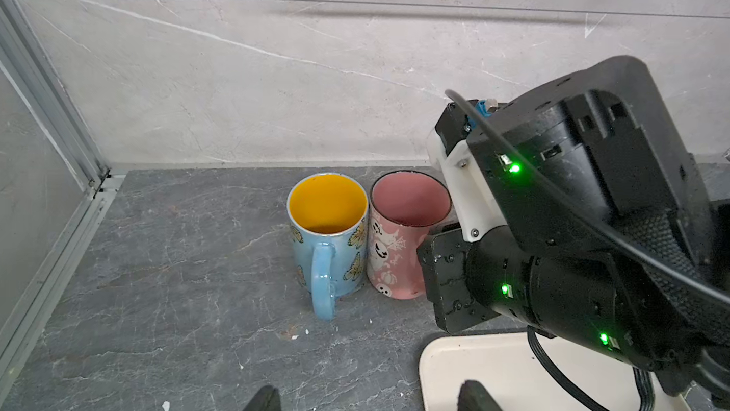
After a quarter turn clockwise of the image, which of the teal handle seen at (321,283) or the pink mug seen at (409,198) lies closer to the right edge?
Answer:
the pink mug
During a left-to-right gripper sweep in the camera's view, is the teal handle seen at (321,283) reached after or before the gripper's present spot?
Answer:
before
